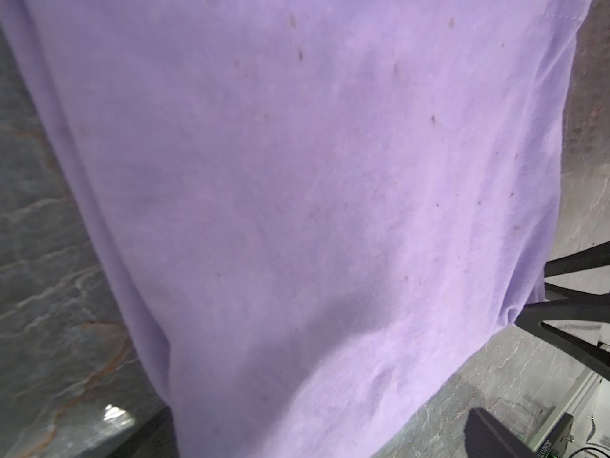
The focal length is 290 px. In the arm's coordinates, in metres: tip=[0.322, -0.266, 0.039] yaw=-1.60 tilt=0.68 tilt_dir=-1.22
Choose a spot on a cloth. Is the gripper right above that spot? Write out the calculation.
Cloth: pixel (310, 154)
Going straight down, the gripper lands at: (291, 394)
Error right in the image ≈ 0.005 m
Error up in the image ≈ 0.078 m
Image right, in the arm's axes = (cos(yaw), sin(yaw)) = (cos(-1.60), sin(-1.60)) = (-0.029, -1.000)
Image up, in the arm's axes = (-sin(yaw), cos(yaw)) = (1.000, -0.029)
Move = error right · image right + error up · image up = 0.005 · (-0.029, -1.000) + 0.078 · (1.000, -0.029) = (0.078, -0.007) m
Goal = tip + move = (0.322, -0.266) + (0.078, -0.007) = (0.400, -0.273) m
Length of the move = √(0.078² + (-0.007)²) = 0.078 m
Lined up (within 0.02 m)? 0.078 ≥ 0.02, so no
